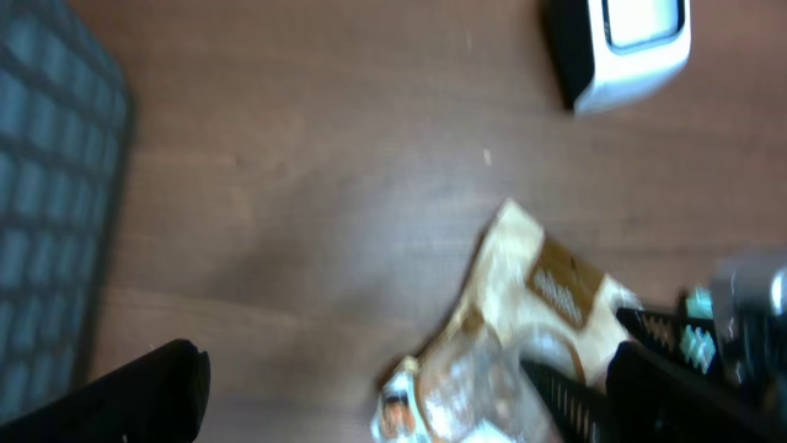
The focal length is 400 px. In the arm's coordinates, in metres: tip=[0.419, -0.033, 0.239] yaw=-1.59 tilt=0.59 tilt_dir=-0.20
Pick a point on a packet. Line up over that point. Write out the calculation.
Packet: pixel (539, 300)
Spot straight below the gripper: (360, 298)
Gap right in the image ~ 0.150 m
Gap up in the image ~ 0.001 m
Image right, in the arm's axes = (cos(yaw), sin(yaw)) = (cos(-1.59), sin(-1.59)) = (-0.019, -1.000)
Image up, in the arm's axes = (-sin(yaw), cos(yaw)) = (1.000, -0.019)
Move = gap right * image right + gap up * image up = 0.150 * (-0.019, -1.000) + 0.001 * (1.000, -0.019) = (-0.002, -0.150) m
Target = tip + move = (0.419, -0.033) + (-0.002, -0.150) = (0.417, -0.183) m
Distance to move = sqrt((-0.002)**2 + (-0.150)**2) = 0.150 m
Lined up before the move (within 0.02 m)? 0.150 >= 0.02, so no
